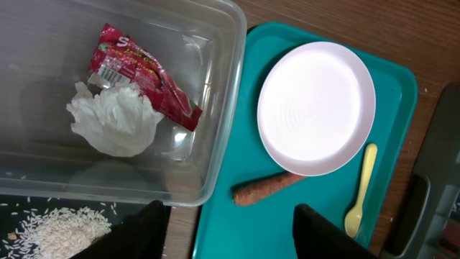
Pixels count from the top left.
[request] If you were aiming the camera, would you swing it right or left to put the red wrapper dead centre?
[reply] left
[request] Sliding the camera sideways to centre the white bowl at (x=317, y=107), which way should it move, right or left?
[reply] right
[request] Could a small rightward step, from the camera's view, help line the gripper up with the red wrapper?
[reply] no
